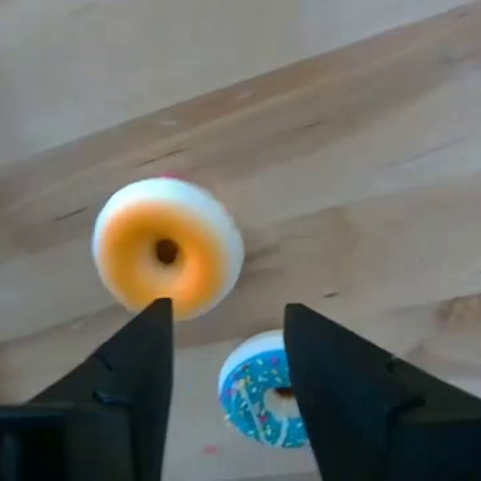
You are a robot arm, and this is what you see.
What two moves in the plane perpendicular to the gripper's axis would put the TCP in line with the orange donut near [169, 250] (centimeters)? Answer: Left 1.9 cm, then up 0.3 cm
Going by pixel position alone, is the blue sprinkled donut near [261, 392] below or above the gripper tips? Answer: Below
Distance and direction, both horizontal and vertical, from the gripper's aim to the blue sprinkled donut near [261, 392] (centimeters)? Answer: Right 1.5 cm, then down 5.2 cm
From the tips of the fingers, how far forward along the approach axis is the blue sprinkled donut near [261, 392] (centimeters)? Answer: ~3.6 cm
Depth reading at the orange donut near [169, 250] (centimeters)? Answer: ~14.8 cm
